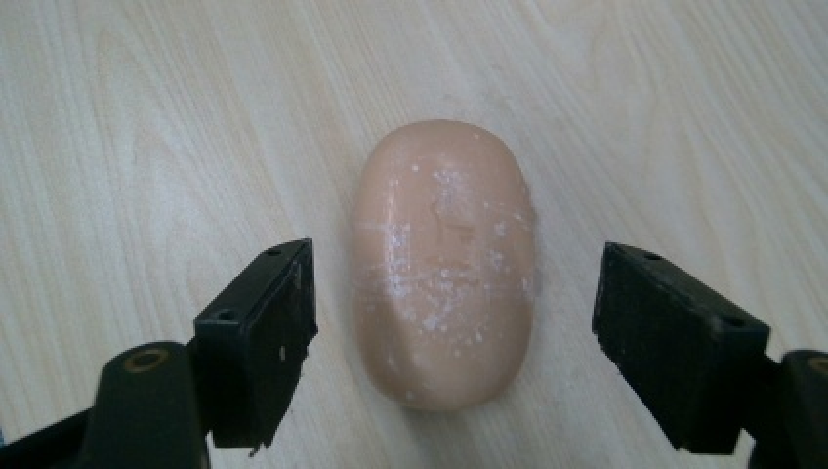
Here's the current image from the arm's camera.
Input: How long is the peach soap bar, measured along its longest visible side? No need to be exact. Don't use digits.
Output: Ninety millimetres.
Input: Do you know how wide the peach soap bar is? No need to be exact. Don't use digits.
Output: Fifty-six millimetres.
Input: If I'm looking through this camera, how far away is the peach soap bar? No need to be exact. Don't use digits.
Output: One hundred twenty-four millimetres.
